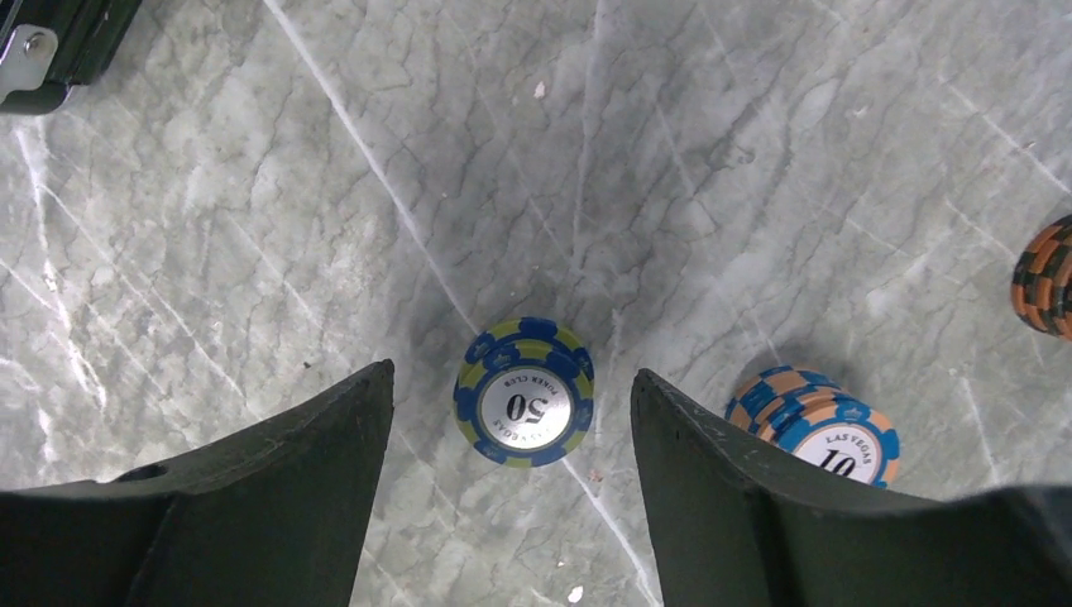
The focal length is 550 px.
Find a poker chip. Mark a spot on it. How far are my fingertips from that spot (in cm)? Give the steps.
Where the fingertips would meet: pixel (512, 371), depth ≈ 14.9 cm
Poker chip: pixel (526, 373), depth ≈ 15.4 cm
Ahead = object depth - fingertip depth = 15.4 - 14.9 = 0.5 cm
Right of the fingertips ≈ 0.4 cm
Down from the fingertips ≈ 0.1 cm
Total distance = √(ahead² + right² + down²) = √(0.5² + 0.4² + 0.1²) = 0.6 cm
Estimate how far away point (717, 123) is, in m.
0.150
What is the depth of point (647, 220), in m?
0.157
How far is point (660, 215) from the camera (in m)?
0.157
